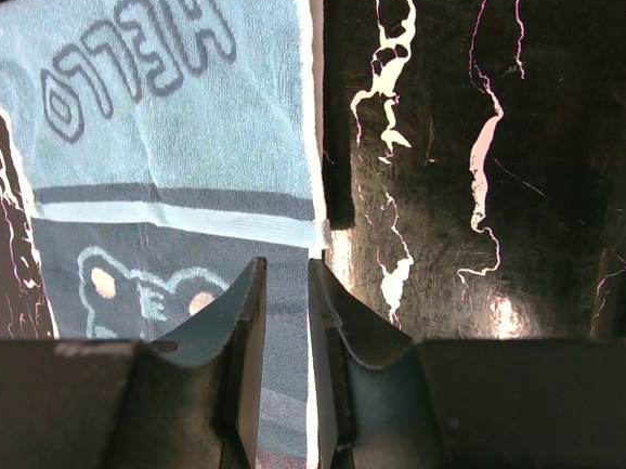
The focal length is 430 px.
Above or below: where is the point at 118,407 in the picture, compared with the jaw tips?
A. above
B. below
B
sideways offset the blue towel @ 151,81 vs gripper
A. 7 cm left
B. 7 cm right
A
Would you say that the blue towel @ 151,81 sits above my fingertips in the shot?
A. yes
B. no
A
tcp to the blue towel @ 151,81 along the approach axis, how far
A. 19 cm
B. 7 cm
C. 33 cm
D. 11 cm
D
